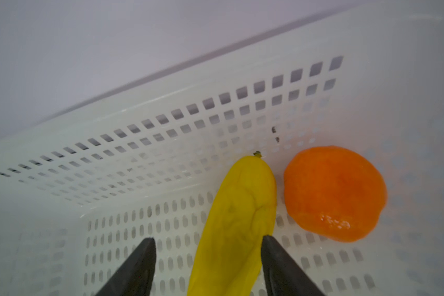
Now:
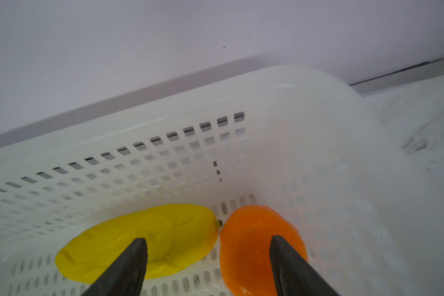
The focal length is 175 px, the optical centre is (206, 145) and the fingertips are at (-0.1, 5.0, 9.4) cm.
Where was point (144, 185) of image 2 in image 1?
[201, 151]
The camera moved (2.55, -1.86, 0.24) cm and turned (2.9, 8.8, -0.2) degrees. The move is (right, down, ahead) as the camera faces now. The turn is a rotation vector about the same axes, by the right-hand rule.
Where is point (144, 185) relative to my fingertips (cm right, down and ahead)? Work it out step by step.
Match in image 1: (201, 151)
Lens distortion: small
Without the rotation = (201, 151) rotated by (-2.9, -8.8, 0.2) degrees = (174, 160)
Parallax in x = 174 - 144 = 30 px
Pixels from centre = 174 - 206 = -32 px
Depth = (focal length · move right - pixels from centre · move ahead) / parallax = (175 · 2.55 - (-32) · 0.24) / 30 = (446.25 - (-7.68)) / 30 = 453.93 / 30 = 15.1 cm
Right of the camera ≈ -5.3 cm
Down from the camera ≈ 3.2 cm
From the fingertips = (right, down, depth) - fingertips = (-5.3, 3.2, 15.1) - (-0.1, 5.0, 9.4) = (-5.2, -1.8, 5.7) cm
Between the fingers? no
